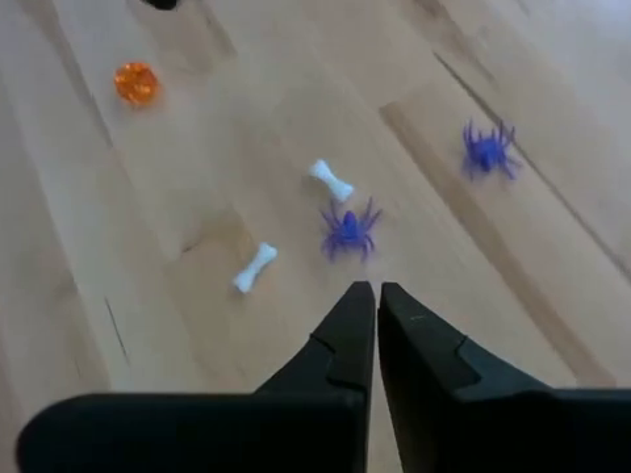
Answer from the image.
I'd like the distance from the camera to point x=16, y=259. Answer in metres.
0.233 m.
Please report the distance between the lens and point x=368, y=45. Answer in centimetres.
23.2 cm.
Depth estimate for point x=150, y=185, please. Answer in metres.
0.231 m.
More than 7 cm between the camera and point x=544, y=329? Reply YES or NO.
YES.
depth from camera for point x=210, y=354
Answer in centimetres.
19.7 cm.
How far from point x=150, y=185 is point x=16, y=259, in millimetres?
80 mm.
